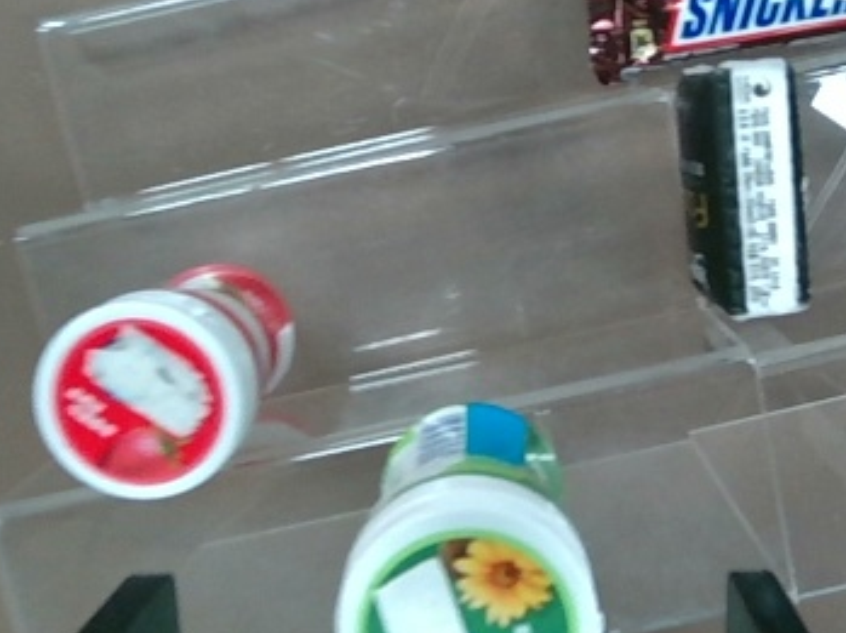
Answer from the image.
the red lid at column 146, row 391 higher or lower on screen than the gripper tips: Higher.
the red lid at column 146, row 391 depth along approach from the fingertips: 9.0 cm.
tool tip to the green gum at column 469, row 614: 3.9 cm.
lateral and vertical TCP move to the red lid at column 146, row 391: Left 8.7 cm; up 0.8 cm.
